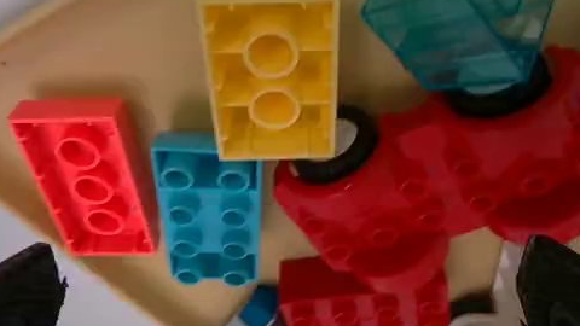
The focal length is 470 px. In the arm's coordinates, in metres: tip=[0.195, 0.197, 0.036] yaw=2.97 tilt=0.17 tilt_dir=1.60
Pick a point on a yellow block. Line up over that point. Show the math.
Yellow block: at (319, 77)
Spot straight below the gripper: (283, 130)
Error right in the image ≈ 0.011 m
Error up in the image ≈ 0.015 m
Image right, in the arm's axes = (cos(yaw), sin(yaw)) = (cos(2.97), sin(2.97)) = (-0.985, 0.171)
Image up, in the arm's axes = (-sin(yaw), cos(yaw)) = (-0.171, -0.985)
Move = error right × image right + error up × image up = 0.011 × (-0.985, 0.171) + 0.015 × (-0.171, -0.985) = (-0.013, -0.013) m
New position = tip + move = (0.195, 0.197) + (-0.013, -0.013) = (0.182, 0.184) m
Length of the move = √((-0.013)² + (-0.013)²) = 0.018 m
Lined up before moving (within 0.02 m)? 0.018 < 0.02, so yes
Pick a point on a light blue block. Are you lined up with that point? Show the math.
Light blue block: at (210, 211)
Spot straight below the gripper: (283, 130)
Error right in the image ≈ -0.023 m
Error up in the image ≈ -0.035 m
Image right, in the arm's axes = (cos(yaw), sin(yaw)) = (cos(2.97), sin(2.97)) = (-0.985, 0.171)
Image up, in the arm's axes = (-sin(yaw), cos(yaw)) = (-0.171, -0.985)
Move = error right × image right + error up × image up = -0.023 × (-0.985, 0.171) + (-0.035) × (-0.171, -0.985) = (0.029, 0.031) m
New position = tip + move = (0.195, 0.197) + (0.029, 0.031) = (0.224, 0.228) m
Length of the move = √(0.029² + 0.031²) = 0.042 m
Lined up (within 0.02 m)? 0.042 ≥ 0.02, so no
